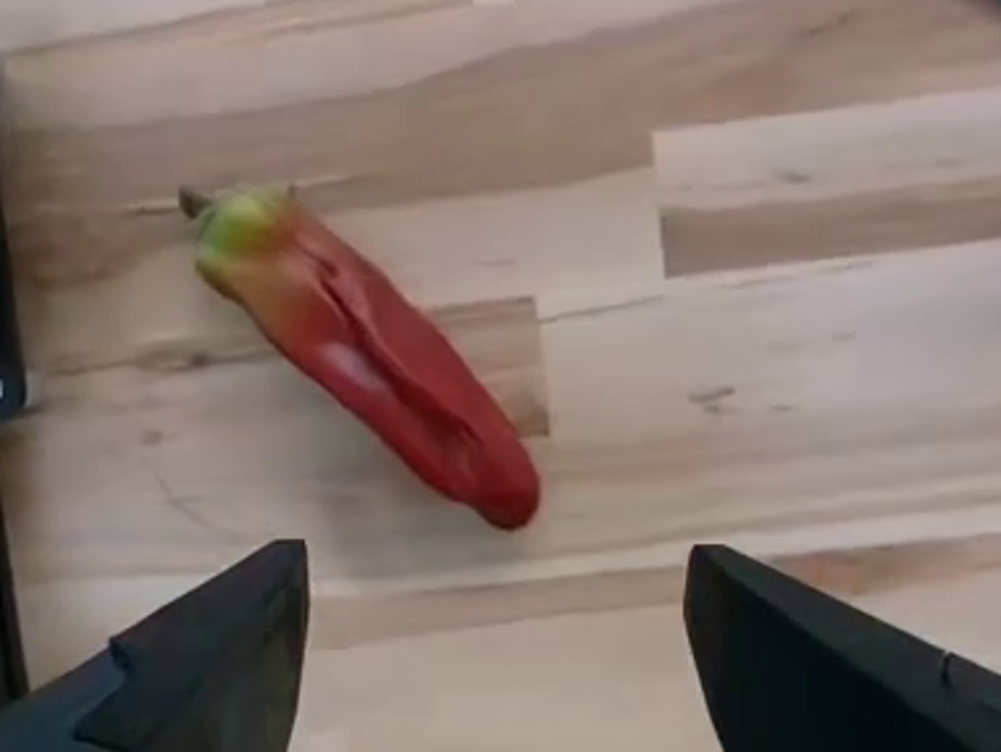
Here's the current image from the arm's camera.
(1) will need to grip the red chili pepper at pixel (316, 295), how wide is it
Use a full sentence.
Solution: The real width of the red chili pepper at pixel (316, 295) is roughly 1.4 inches.
(2) The red chili pepper at pixel (316, 295): how long? Use a full sentence.
Solution: Lengthwise, the red chili pepper at pixel (316, 295) comes in at around 5.0 inches.
(3) What's the range from the camera to the red chili pepper at pixel (316, 295)? Use a full sentence.
Solution: From the viewpoint of this photo, the red chili pepper at pixel (316, 295) is 9.4 inches away.
